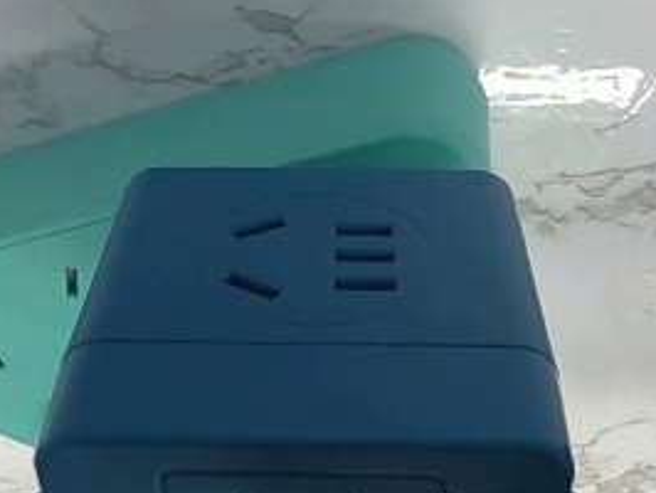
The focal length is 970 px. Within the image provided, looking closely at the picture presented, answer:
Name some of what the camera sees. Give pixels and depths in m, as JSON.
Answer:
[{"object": "blue cube socket", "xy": [309, 420], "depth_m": 0.103}, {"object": "teal triangular socket block", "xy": [72, 260], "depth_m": 0.185}]

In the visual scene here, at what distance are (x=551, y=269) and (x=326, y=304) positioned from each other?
0.13 meters

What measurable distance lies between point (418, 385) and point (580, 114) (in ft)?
0.35

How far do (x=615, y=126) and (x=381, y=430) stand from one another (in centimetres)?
12.1

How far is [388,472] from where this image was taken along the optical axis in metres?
0.10

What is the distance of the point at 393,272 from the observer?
0.12 m

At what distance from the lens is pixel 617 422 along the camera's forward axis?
0.30 m

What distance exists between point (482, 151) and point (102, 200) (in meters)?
0.07

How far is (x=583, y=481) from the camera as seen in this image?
340 mm

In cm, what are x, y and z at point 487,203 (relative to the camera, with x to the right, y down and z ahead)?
(2.3, -0.6, 13.9)

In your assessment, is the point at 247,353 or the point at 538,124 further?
the point at 538,124

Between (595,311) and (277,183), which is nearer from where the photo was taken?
(277,183)

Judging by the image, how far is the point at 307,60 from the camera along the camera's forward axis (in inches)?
7.36

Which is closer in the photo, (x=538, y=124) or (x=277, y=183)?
(x=277, y=183)

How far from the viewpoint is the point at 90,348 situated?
112mm

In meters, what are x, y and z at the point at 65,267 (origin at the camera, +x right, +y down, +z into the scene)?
(-0.051, 0.004, 0.186)

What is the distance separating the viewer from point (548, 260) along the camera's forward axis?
237 millimetres

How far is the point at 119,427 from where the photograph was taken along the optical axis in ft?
0.33
